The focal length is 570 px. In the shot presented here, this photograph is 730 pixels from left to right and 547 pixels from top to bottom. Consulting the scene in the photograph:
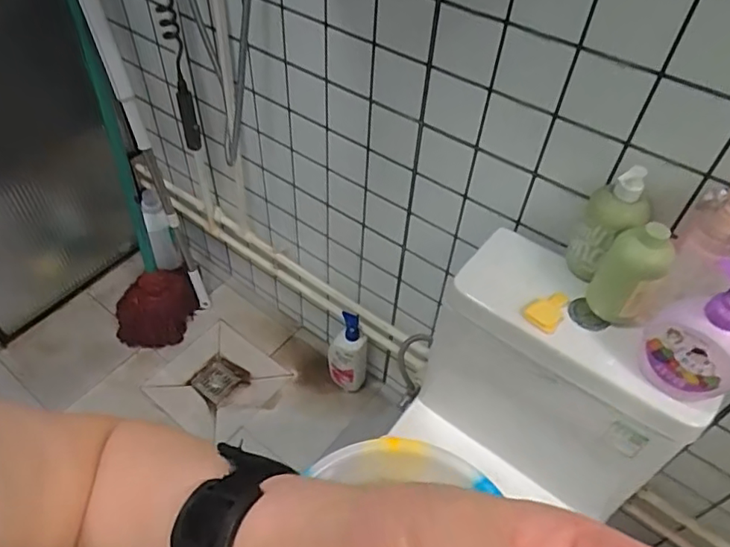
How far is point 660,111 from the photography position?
69.5cm

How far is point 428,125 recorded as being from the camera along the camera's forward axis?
905 millimetres

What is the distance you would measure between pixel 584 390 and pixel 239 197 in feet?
2.96

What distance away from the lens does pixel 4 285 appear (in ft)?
5.44

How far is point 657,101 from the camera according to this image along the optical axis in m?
0.69

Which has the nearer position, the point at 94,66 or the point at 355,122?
the point at 355,122

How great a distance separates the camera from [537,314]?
760mm

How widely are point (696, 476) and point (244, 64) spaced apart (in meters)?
1.09

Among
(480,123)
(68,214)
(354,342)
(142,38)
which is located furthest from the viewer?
(68,214)

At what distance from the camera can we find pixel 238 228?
4.696 ft

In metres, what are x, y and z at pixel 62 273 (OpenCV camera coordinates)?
(-0.910, -0.001, 1.653)

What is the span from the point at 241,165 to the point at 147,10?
364mm

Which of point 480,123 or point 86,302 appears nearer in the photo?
point 480,123

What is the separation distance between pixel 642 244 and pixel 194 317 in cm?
118.8

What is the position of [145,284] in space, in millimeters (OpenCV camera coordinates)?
(-587, 29, 1484)

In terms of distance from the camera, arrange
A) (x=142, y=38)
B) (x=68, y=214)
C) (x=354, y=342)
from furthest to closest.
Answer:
(x=68, y=214)
(x=354, y=342)
(x=142, y=38)

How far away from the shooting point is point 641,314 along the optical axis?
0.75m

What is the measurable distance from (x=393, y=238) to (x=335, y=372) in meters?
0.46

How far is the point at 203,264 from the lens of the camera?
1705mm

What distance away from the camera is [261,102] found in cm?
110.6

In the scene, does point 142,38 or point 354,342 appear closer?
point 142,38

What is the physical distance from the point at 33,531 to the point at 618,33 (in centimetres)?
71.6

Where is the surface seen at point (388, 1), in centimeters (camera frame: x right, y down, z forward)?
(3.0, -35.8, 74.8)
